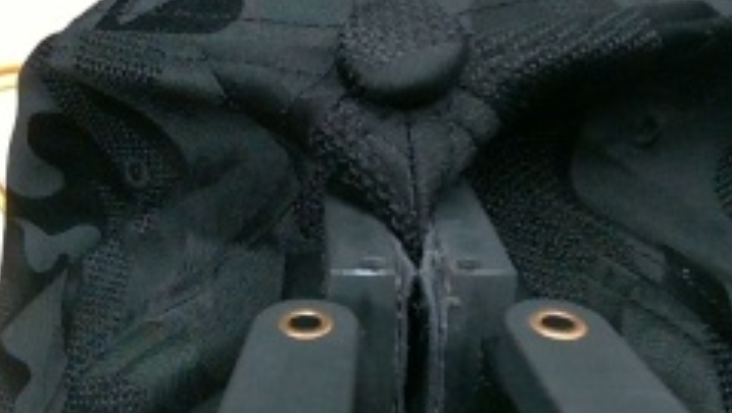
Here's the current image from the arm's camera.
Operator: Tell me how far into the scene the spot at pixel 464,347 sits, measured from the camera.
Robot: I'd say 8.0 cm.
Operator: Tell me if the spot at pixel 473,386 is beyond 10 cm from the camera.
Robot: No.
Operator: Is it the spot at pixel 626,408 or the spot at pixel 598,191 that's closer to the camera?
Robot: The spot at pixel 626,408 sits closer.
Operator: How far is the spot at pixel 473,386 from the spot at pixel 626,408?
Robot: 2.3 cm
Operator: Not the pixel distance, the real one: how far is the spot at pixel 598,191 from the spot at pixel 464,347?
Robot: It comes to 5.5 cm.
